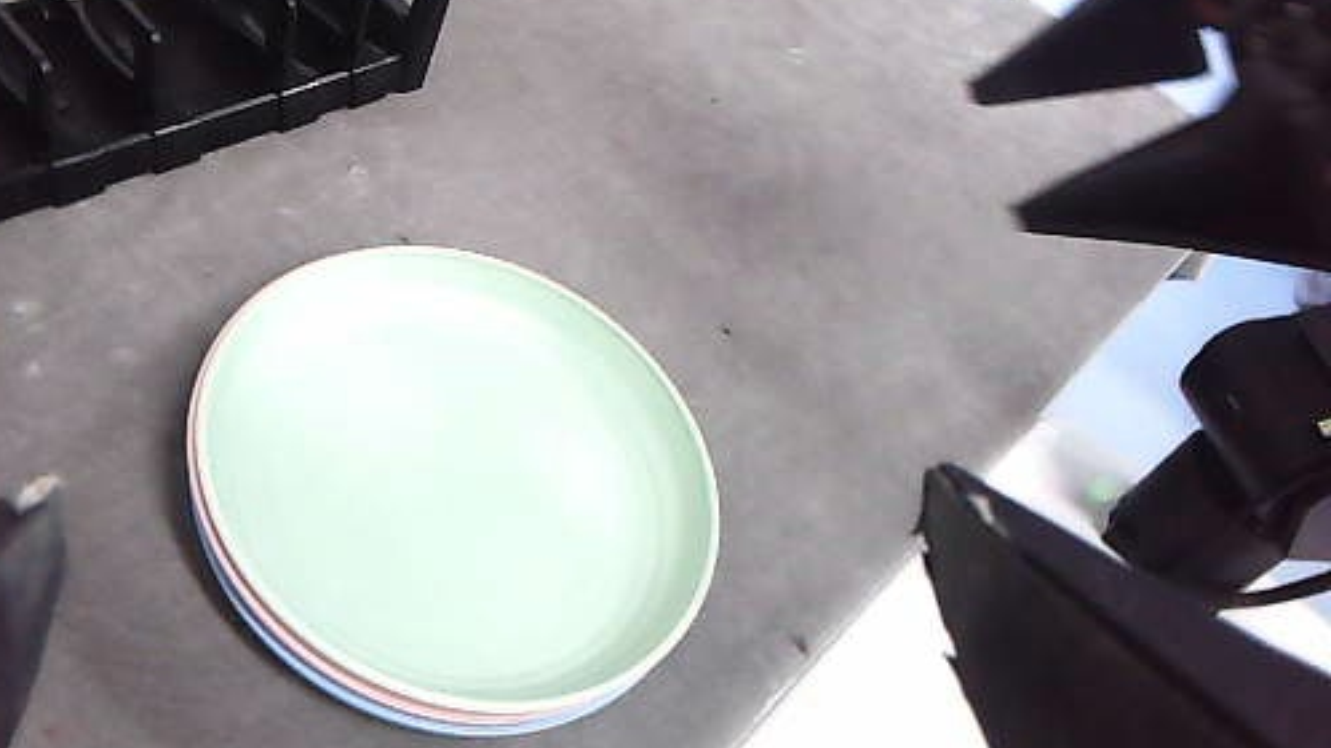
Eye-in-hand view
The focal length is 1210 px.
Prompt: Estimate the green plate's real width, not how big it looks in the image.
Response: about 8.1 in

